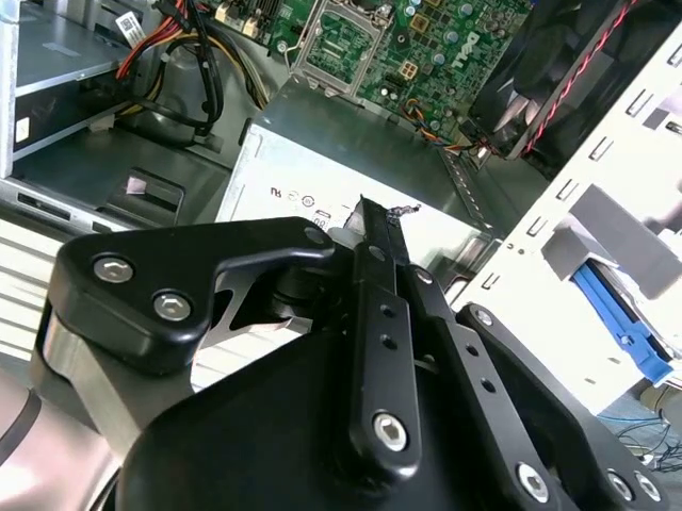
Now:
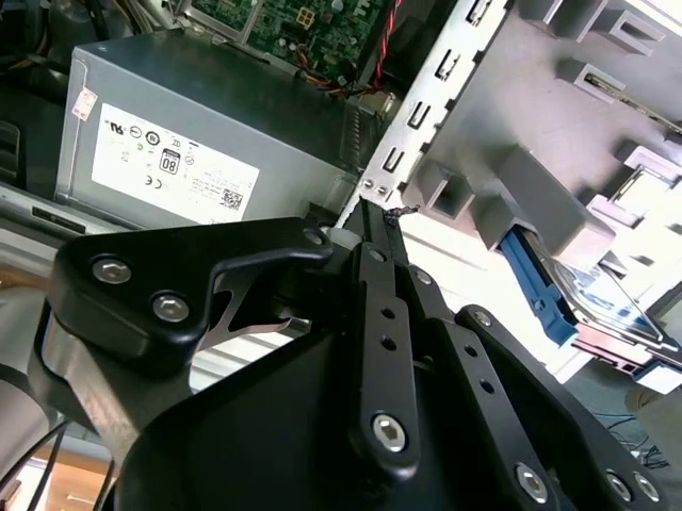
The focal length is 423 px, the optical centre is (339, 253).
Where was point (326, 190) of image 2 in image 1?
[460, 246]
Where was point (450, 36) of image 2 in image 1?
[607, 125]
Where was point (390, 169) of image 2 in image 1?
[532, 234]
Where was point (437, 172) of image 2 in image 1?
hidden
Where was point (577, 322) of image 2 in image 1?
[670, 359]
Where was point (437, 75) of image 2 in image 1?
[590, 157]
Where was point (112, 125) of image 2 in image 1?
[272, 189]
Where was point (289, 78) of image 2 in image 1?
[381, 121]
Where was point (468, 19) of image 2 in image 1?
[627, 112]
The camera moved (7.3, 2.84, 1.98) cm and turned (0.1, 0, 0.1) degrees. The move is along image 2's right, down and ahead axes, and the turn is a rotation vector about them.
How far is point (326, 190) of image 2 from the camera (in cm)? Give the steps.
In image 1: (460, 246)
Lens distortion: small
Without the rotation = (460, 246) rotated by (-0.1, 0, -0.1) degrees = (460, 247)
Parallax in x = 460 − 326 = 134 px
Pixels from centre = 460 − 339 = 121 px
Depth = (focal length × move right − pixels from centre × move ahead) / parallax = (423 × 7.3 − 121 × 1.98) / 134 = (3087.9 − 239.58) / 134 = 2848.32 / 134 = 21.3 cm
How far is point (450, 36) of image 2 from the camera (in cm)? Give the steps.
In image 1: (607, 125)
Lens distortion: small
Without the rotation = (607, 125) rotated by (-0.1, 0, -0.1) degrees = (607, 125)
Parallax in x = 607 − 450 = 157 px
Pixels from centre = 607 − 339 = 268 px
Depth = (focal length × move right − pixels from centre × move ahead) / parallax = (423 × 7.3 − 268 × 1.98) / 157 = (3087.9 − 530.64) / 157 = 2557.26 / 157 = 16.3 cm
